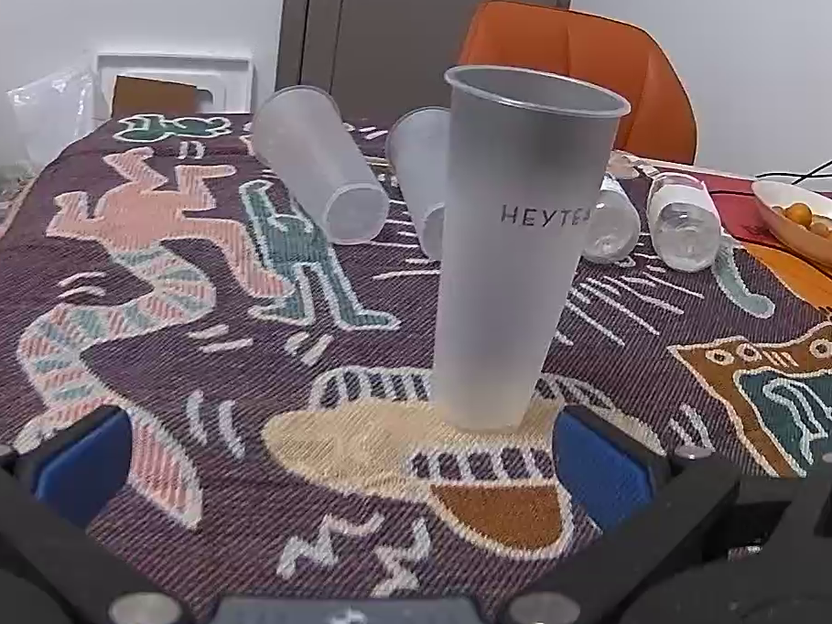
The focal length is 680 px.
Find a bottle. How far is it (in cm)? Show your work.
Location: (614, 215)
Endpoints: (607, 263), (623, 188)
Span in pixels = sqrt((623 - 607)^2 + (263 - 188)^2) = 77 px
Real span: about 6.2 cm
Distance from the camera = focal length * real span / span in pixels = 680 * 6.2 / 77 = 54.8 cm
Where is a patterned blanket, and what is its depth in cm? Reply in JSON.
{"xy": [156, 277], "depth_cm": 43.6}
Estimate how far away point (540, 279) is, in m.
0.297
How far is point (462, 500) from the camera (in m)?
0.302
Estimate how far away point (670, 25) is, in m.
1.434
